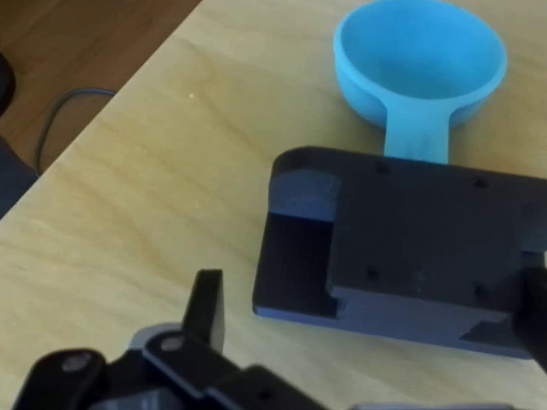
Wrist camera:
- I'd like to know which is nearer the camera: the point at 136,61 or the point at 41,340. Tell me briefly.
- I'd say the point at 41,340.
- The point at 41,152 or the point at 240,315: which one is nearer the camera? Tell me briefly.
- It looks like the point at 240,315 is nearer.
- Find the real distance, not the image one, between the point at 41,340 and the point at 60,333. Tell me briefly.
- approx 0.6 centimeters
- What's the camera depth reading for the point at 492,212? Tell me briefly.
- 16.1 centimeters from the camera.
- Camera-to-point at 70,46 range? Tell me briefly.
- Somewhere near 137.7 centimeters.
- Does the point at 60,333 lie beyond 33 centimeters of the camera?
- No
